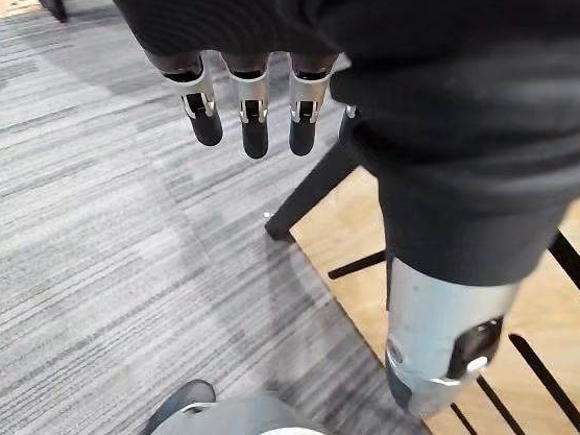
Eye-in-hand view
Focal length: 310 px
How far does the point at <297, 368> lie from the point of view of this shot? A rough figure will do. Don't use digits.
Fifty-nine centimetres.

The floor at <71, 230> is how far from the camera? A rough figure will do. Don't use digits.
Fifty-seven centimetres.

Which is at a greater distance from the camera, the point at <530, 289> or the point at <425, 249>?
The point at <530, 289>.

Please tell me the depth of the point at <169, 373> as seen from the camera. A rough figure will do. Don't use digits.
Fifty-three centimetres.

